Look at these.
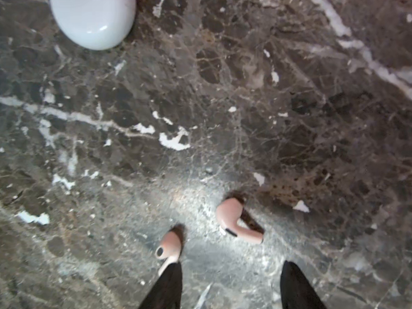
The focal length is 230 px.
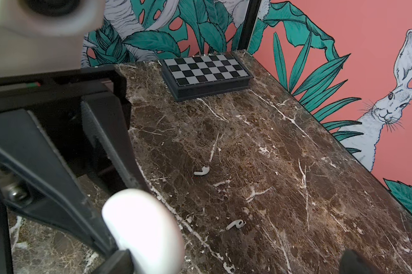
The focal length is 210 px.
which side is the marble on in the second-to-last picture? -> left
